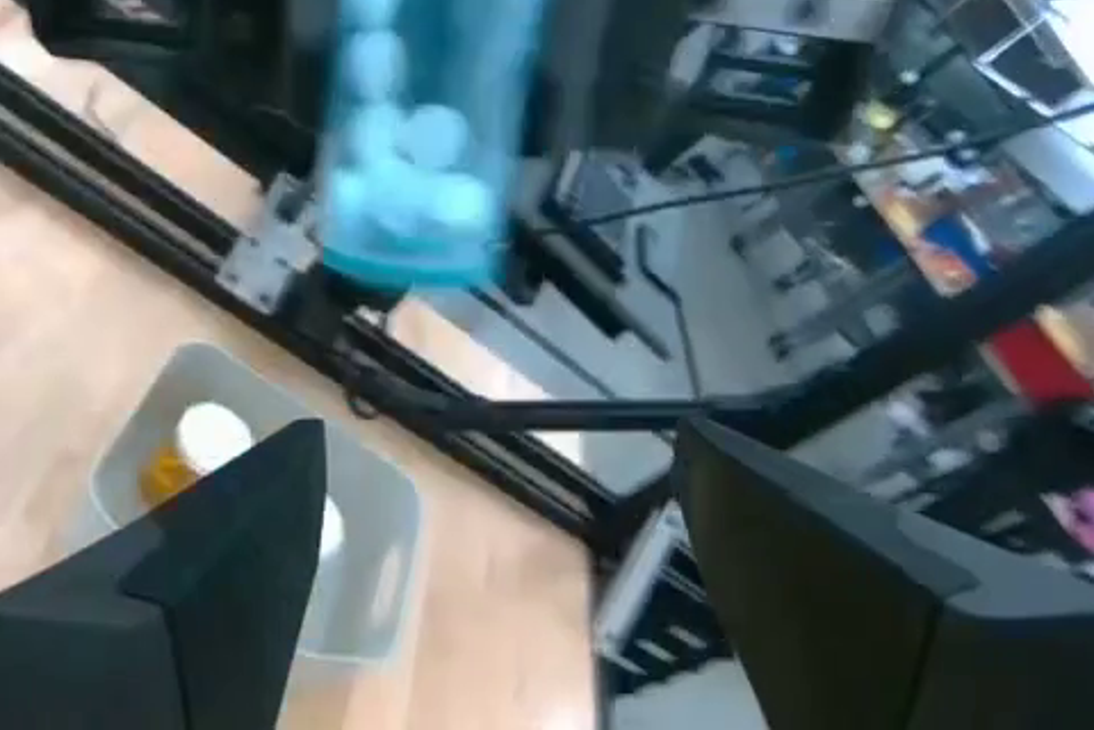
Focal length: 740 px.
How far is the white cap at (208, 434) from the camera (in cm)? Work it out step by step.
Actual size ≈ 4.2 cm
Edge pixels: (179, 453), (238, 416)
Size in pixels = √((238 − 179)² + (453 − 416)²) = 70 px
Depth = focal length × actual size ÷ size in pixels = 740 × 4.2 ÷ 70 = 44.4 cm
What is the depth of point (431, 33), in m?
0.089
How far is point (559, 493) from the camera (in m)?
0.734
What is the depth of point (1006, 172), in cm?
452.5
